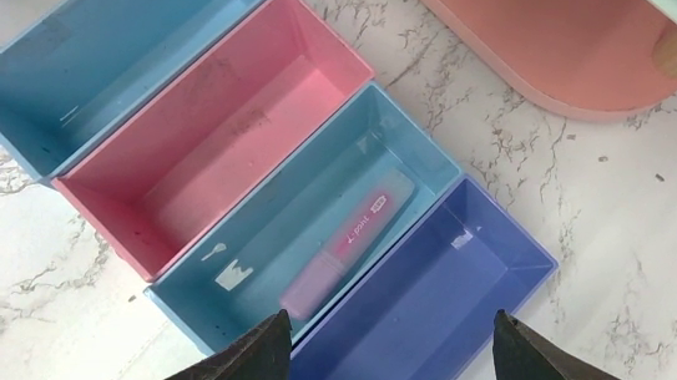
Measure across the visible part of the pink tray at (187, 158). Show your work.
Actual span ≈ 16.7 cm
Opposite edges: (102, 233), (326, 25)
Span in the image = √((326 − 102)² + (233 − 25)²) = 306 px
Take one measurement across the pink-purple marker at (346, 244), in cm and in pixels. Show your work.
Actual span ≈ 2.1 cm
Opposite edges: (335, 235), (360, 255)
Span in the image = √((360 − 335)² + (255 − 235)²) = 32 px
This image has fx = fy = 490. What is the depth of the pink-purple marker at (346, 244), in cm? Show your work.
Distance from the camera = focal length × actual span ÷ span in the image = 490 × 2.1 ÷ 32 = 32.2 cm
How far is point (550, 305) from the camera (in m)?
0.343
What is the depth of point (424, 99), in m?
0.349
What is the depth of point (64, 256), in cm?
31.9
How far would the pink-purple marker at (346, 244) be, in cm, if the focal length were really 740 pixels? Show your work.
Distance from the camera = focal length × actual span ÷ span in the image = 740 × 2.1 ÷ 32 = 48.6 cm
